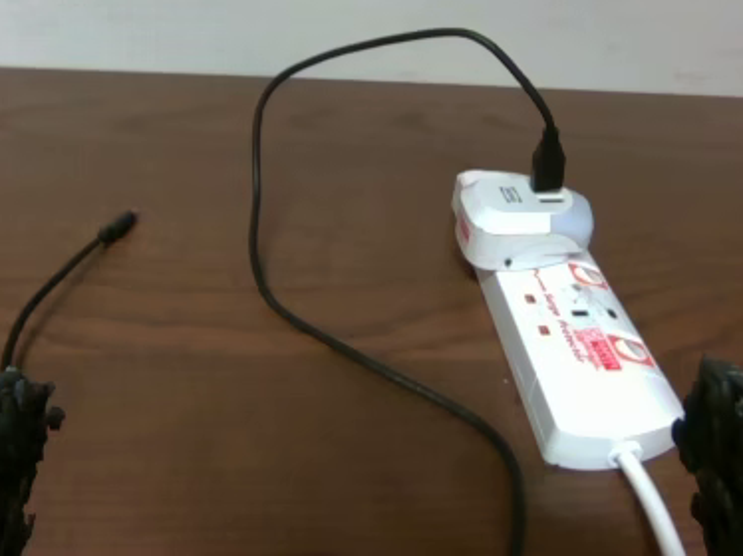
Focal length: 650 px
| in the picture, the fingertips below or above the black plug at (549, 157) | Below. |
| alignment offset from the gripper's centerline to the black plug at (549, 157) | Right: 10.4 centimeters, down: 5.1 centimeters. |
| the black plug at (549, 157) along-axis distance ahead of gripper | 24.6 centimeters. |
